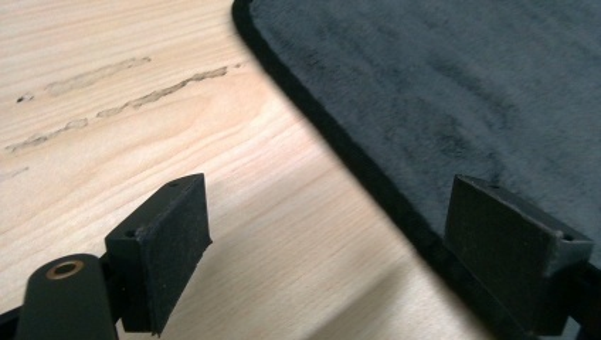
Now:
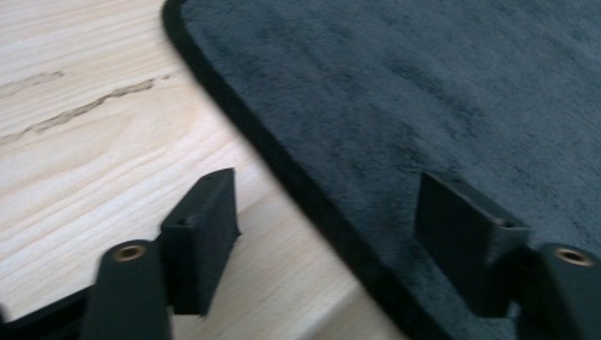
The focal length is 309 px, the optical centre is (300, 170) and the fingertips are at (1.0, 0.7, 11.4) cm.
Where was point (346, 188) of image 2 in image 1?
[399, 166]
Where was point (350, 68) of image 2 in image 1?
[398, 65]
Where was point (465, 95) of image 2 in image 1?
[501, 93]
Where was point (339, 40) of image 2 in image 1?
[387, 40]
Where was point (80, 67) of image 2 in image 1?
[163, 54]
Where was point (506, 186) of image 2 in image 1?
[539, 173]
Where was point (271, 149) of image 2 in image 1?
[333, 131]
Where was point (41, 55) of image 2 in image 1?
[131, 43]
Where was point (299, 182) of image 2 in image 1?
[359, 159]
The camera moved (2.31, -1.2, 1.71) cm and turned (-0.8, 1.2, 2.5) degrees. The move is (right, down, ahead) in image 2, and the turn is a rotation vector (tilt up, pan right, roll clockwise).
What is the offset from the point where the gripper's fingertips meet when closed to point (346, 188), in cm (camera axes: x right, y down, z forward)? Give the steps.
Same point in image 1: (399, 166)
Lens distortion: small
Without the rotation = (399, 166) rotated by (0.8, -1.2, -2.5) degrees = (392, 158)
Disparity in x = 392 - 346 = 46 px
Pixels from centre = 392 - 300 = 92 px
Depth = (focal length * move right - pixels from centre * move ahead) / disparity = (309 * 2.31 - 92 * 1.71) / 46 = (713.79 - 157.32) / 46 = 556.47 / 46 = 12.1 cm
Right of the camera = (x - centre x) * depth / focal length = (346 - 300) * 12.1 / 309 = 1.8 cm
Down from the camera = (y - centre y) * depth / focal length = (188 - 170) * 12.1 / 309 = 0.7 cm
From the fingertips = (right, down, depth) - fingertips = (1.8, 0.7, 12.1) - (1.0, 0.7, 11.4) = (0.8, 0.0, 0.7) cm
Would closing now pinch that exact spot? maybe
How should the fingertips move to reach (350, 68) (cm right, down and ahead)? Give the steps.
Same point in image 1: (398, 65)
Lens distortion: small
Without the rotation = (398, 65) rotated by (0.8, -1.2, -2.5) degrees = (387, 57)
Disparity in x = 387 - 350 = 37 px
Pixels from centre = 387 - 300 = 87 px
Depth = (focal length * move right - pixels from centre * move ahead) / disparity = (309 * 2.31 - 87 * 1.71) / 37 = (713.79 - 148.77) / 37 = 565.02 / 37 = 15.3 cm
Right of the camera = (x - centre x) * depth / focal length = (350 - 300) * 15.3 / 309 = 2.5 cm
Down from the camera = (y - centre y) * depth / focal length = (68 - 170) * 15.3 / 309 = -5.1 cm
From the fingertips = (right, down, depth) - fingertips = (2.5, -5.1, 15.3) - (1.0, 0.7, 11.4) = (1.5, -5.8, 3.9) cm
Would closing now pinch that exact spot? no
